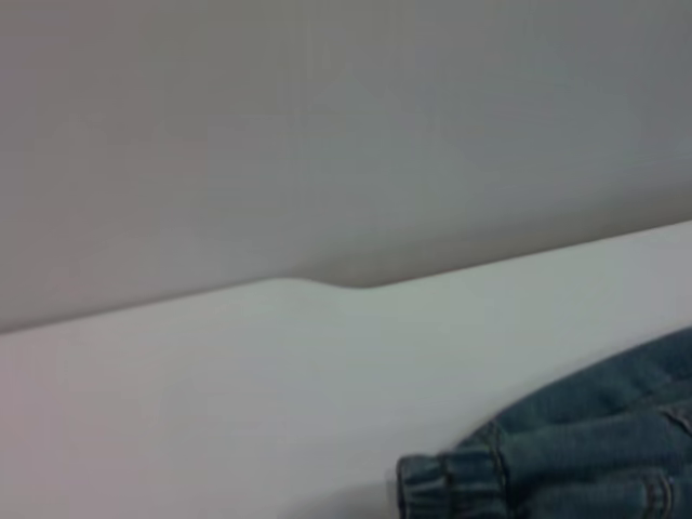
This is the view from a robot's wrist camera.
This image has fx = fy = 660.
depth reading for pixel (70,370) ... 354 millimetres
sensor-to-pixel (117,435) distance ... 321 millimetres
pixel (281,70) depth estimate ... 309 millimetres
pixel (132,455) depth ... 311 millimetres
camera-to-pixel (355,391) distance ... 327 millimetres
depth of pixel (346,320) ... 363 millimetres
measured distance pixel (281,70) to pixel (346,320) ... 137 millimetres
